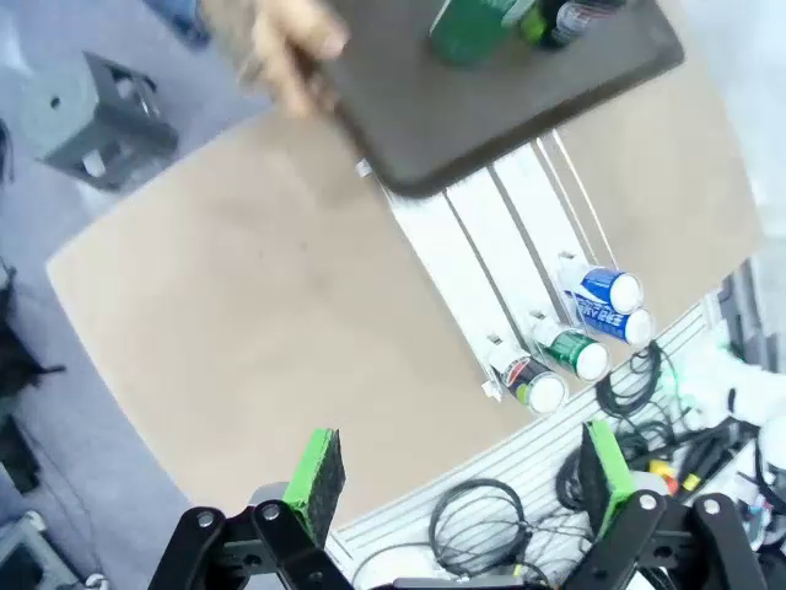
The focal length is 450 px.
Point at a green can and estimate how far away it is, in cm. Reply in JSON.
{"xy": [580, 353], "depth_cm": 50.2}
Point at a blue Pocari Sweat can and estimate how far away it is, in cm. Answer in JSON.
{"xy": [618, 289], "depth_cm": 49.6}
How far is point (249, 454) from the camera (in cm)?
61.5
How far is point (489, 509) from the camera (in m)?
0.843
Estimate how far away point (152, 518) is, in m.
1.508
